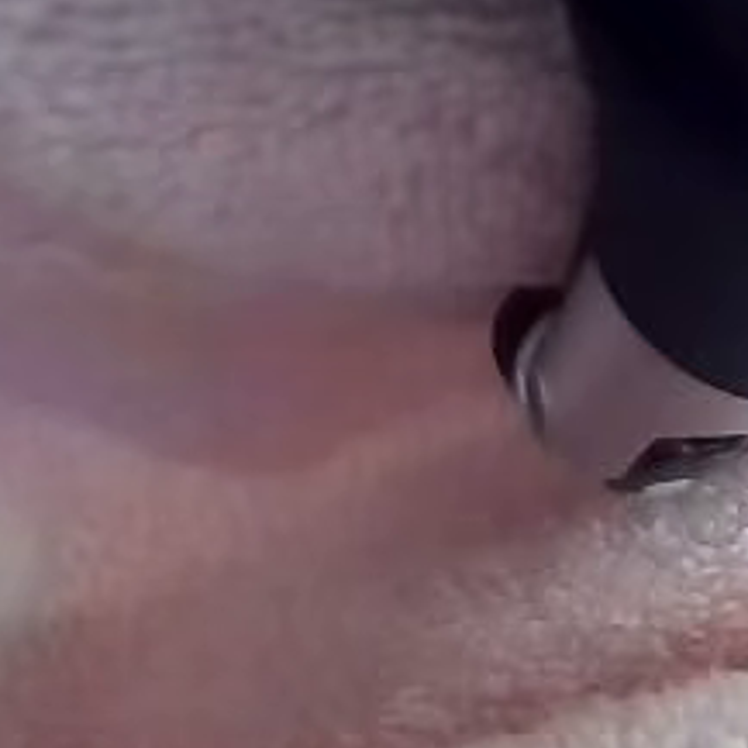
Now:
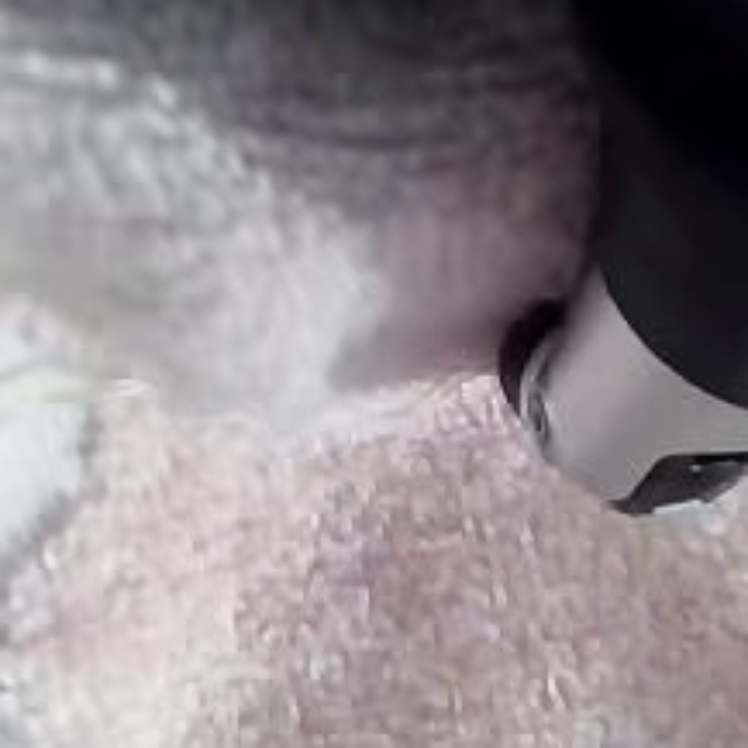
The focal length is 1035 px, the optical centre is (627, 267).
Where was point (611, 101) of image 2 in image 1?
on the gripper
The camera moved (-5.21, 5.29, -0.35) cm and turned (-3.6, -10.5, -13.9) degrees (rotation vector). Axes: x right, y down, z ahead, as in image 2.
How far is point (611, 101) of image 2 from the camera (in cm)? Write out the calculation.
Same point in image 1: it moves with the camera, so can't triangulate
Depth by eye ~ 8.9 cm
